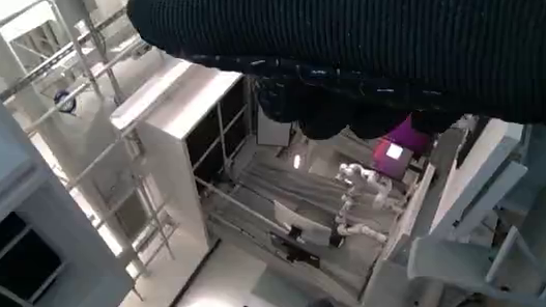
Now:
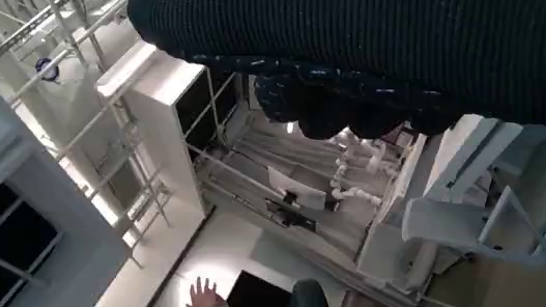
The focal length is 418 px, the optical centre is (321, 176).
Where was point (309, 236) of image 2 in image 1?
[313, 273]
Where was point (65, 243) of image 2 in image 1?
[69, 273]
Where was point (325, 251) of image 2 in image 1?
[329, 288]
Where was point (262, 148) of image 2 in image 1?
[269, 183]
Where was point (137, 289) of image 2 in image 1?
out of view
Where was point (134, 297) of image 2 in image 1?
out of view
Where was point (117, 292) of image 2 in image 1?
out of view
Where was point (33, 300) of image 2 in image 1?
out of view
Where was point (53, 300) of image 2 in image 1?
out of view
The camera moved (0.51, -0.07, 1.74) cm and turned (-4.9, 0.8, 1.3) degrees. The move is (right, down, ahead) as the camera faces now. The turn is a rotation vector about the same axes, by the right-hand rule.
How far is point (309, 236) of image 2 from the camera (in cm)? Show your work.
Same point in image 1: (313, 273)
Lens distortion: small
With the camera's turn undone = (313, 273) rotated by (4.9, -0.8, -1.3) degrees = (309, 236)
Parallax in x = 309 - 309 = 0 px, too small to triangulate
Depth by eye ≈ 463.5 cm
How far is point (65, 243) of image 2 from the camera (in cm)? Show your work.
Same point in image 1: (69, 273)
Lens distortion: small
With the camera's turn undone = (69, 273) rotated by (4.9, -0.8, -1.3) degrees = (67, 242)
Parallax in x = 67 - 65 = 2 px, too small to triangulate
Depth by eye ≈ 320.0 cm
